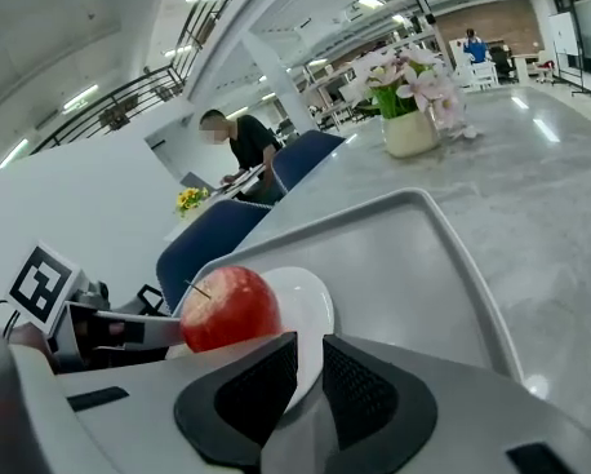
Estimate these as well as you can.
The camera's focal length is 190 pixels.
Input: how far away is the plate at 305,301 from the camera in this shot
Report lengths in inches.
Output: About 6.9in.
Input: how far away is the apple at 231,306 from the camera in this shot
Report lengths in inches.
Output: About 4.9in.
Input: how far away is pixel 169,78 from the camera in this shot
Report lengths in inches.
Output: About 127.3in.
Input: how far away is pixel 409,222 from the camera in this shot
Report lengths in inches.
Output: About 7.1in.
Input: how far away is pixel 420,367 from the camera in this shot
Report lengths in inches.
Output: About 2.3in.
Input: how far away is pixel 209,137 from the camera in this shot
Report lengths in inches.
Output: About 52.5in.
